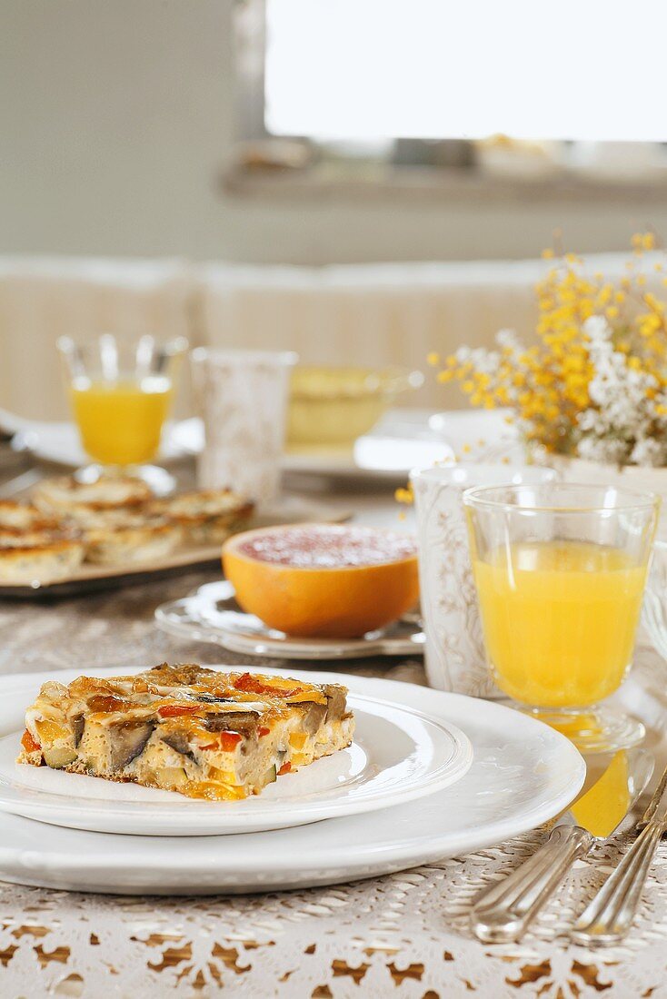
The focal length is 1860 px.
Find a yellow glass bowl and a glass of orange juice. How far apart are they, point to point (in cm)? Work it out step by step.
Yellow glass bowl: pixel (341, 402), depth ≈ 149.0 cm
Glass of orange juice: pixel (563, 598), depth ≈ 82.9 cm
Difference in the image plane ≈ 15.5 cm
Depth difference = 149.0 - 82.9 = 66.1 cm
Distance = sqrt(difference in the image plane^2 + depth difference^2) = sqrt(15.5^2 + 66.1^2) = 67.9 cm
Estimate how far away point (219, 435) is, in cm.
135.4
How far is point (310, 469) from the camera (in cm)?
140.5
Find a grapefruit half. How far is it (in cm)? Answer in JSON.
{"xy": [322, 578], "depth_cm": 94.5}
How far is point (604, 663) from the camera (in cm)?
83.2
